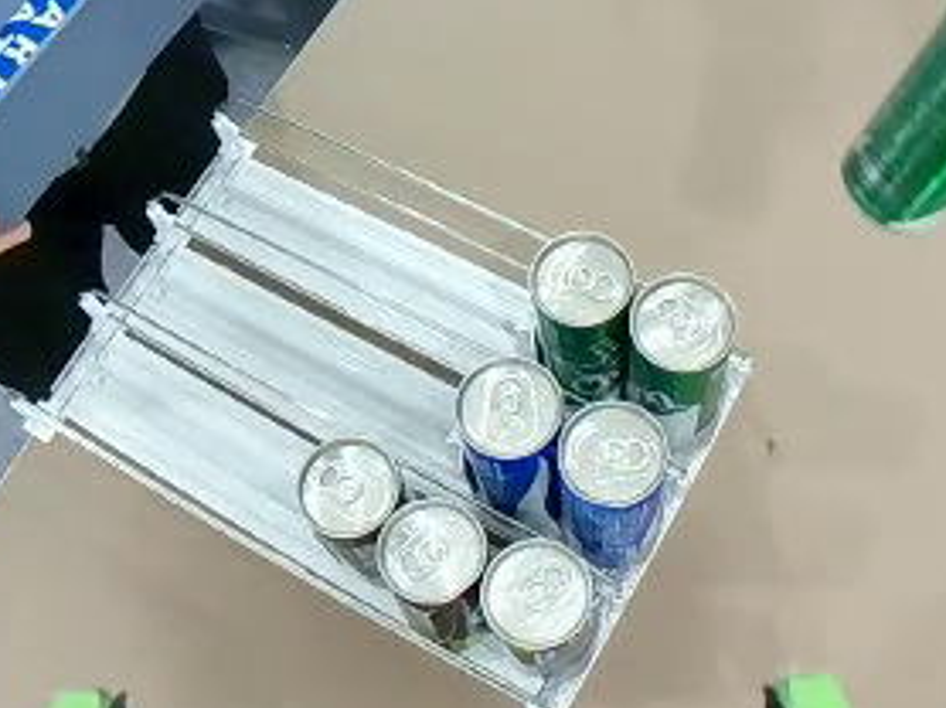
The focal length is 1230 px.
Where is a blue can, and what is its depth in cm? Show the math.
Position in the image: (617, 440)
Opposite edges: (563, 486), (665, 486)
Size in pixels = 665 − 563 = 102 px
Physical size ≈ 4.7 cm
Depth = focal length × physical size / size in pixels = 1230 × 4.7 / 102 = 56.7 cm
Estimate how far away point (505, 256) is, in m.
0.764
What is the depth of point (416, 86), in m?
0.825
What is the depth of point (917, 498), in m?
0.675
